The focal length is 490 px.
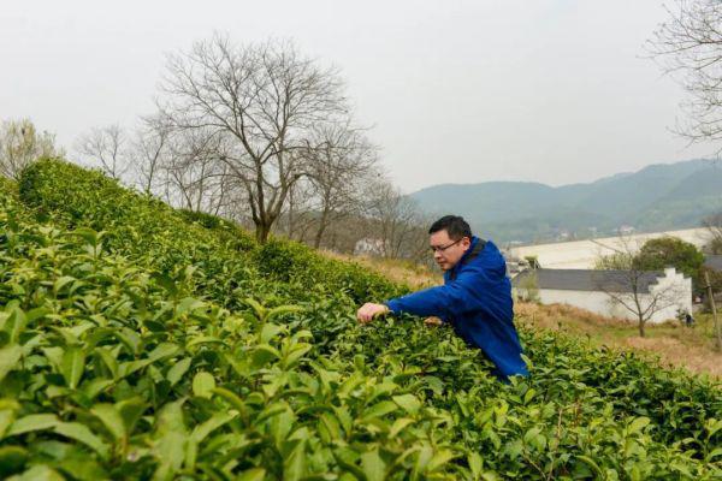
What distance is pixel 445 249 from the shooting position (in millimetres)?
4141

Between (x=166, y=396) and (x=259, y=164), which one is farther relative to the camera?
(x=259, y=164)

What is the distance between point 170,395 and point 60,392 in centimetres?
29

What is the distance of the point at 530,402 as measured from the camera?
2891mm

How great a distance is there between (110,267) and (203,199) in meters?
53.1

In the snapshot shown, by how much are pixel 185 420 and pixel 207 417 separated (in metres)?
0.05

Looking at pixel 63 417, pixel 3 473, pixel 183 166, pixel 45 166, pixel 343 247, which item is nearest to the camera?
pixel 3 473

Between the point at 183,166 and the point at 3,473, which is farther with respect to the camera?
the point at 183,166

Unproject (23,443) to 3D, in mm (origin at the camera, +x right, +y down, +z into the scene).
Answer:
(-622, 374, 905)

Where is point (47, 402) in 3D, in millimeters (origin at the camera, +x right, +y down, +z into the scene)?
(-638, 329, 1000)

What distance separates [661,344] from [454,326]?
3743 cm

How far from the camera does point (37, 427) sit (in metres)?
0.84

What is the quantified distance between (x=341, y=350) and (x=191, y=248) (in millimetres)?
2670

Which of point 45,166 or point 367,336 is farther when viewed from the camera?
point 45,166

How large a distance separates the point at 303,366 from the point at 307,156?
20142 mm

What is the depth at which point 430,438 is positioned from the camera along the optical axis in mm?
1306

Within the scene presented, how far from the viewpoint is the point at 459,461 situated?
5.99 ft

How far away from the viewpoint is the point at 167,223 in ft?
22.4

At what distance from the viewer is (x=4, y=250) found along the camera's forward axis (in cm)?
250

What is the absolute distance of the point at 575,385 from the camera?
9.84 feet

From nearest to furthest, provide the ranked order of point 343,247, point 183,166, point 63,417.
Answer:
point 63,417
point 183,166
point 343,247

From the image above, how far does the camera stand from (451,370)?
2791 millimetres

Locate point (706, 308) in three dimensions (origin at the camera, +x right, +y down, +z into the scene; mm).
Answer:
(40481, 7955, 57500)
